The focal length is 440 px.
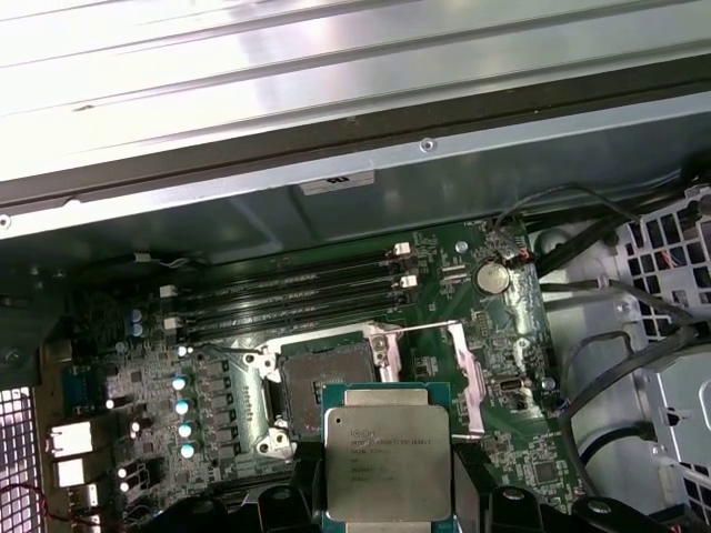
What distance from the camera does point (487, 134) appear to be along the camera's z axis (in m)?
0.14

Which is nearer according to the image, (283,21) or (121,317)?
(121,317)

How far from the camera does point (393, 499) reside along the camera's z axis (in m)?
0.15

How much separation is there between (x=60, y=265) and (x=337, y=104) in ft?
0.68

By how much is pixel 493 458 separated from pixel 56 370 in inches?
10.71

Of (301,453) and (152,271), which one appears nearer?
(301,453)

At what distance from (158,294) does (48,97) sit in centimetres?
18.6

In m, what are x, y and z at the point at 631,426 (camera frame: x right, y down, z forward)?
(0.178, 0.098, 0.278)

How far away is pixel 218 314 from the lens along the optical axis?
28.2 cm

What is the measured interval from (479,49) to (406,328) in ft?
0.70

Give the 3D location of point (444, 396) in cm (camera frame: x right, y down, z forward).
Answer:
(3.3, 4.4, 15.7)

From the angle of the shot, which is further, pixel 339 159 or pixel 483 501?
pixel 339 159

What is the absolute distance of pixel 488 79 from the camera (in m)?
0.32

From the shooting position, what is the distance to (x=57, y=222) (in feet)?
0.45

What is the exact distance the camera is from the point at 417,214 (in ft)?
0.81

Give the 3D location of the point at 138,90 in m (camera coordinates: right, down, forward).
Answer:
(-0.162, -0.137, 0.327)

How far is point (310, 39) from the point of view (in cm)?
32.7

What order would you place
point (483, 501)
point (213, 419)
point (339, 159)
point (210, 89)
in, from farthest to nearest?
1. point (210, 89)
2. point (213, 419)
3. point (339, 159)
4. point (483, 501)

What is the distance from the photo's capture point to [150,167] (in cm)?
13.9

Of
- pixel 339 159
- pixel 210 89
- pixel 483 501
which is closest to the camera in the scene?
pixel 483 501

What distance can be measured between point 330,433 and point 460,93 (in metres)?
0.27

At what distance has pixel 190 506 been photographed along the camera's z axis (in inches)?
4.12

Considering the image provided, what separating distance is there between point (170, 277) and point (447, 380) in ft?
0.62
